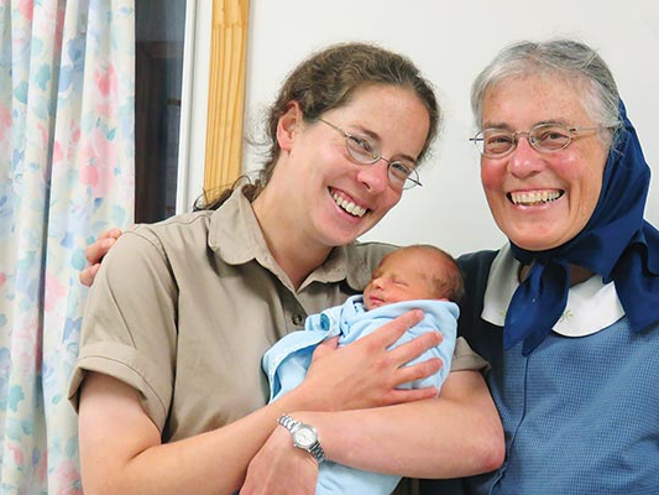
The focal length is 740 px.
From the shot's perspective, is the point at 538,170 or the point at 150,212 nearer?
the point at 538,170

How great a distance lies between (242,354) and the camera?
1.47 metres

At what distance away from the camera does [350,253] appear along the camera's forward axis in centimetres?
173

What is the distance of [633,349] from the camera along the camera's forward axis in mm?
1397

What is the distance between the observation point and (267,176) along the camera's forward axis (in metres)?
1.69

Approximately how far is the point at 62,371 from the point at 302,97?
1.17 meters

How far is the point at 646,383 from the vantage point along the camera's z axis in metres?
1.36

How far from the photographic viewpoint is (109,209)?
226 cm

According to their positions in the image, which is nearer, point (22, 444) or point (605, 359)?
point (605, 359)

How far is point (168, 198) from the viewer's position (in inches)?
94.6

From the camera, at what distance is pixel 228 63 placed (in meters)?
2.19

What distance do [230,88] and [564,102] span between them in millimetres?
1071

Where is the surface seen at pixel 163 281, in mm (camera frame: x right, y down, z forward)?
(-319, 66, 1438)

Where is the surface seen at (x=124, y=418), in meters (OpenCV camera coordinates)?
(-0.37, 0.31, 1.33)

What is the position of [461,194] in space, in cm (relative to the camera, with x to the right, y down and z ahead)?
(37, -15, 207)

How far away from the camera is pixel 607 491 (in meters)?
1.34

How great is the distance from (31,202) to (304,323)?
113 centimetres

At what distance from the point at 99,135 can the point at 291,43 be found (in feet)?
2.08

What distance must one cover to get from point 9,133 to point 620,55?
5.96ft

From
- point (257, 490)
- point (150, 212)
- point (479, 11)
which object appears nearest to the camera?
point (257, 490)

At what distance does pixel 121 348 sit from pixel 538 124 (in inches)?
35.3

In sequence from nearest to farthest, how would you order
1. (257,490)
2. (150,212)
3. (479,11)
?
(257,490) < (479,11) < (150,212)

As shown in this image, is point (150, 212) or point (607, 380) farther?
point (150, 212)
